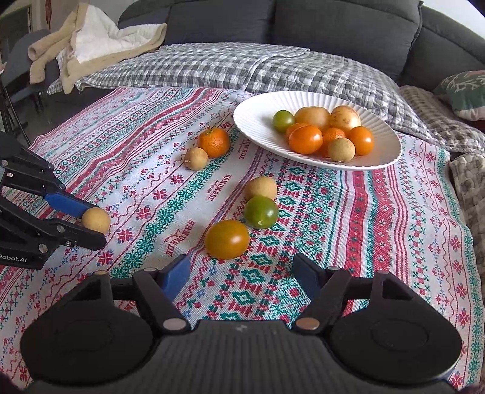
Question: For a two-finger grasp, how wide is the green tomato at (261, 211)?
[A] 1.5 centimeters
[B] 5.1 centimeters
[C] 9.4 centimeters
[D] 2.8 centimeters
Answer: D

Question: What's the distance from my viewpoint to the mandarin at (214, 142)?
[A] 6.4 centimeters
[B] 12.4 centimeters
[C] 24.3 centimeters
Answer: C

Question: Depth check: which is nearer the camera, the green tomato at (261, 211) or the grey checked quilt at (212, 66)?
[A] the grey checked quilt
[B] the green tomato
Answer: B

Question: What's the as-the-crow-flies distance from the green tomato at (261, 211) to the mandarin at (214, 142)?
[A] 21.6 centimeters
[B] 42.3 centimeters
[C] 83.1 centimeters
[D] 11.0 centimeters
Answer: D

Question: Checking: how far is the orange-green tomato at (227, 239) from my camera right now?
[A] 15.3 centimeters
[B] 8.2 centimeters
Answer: A

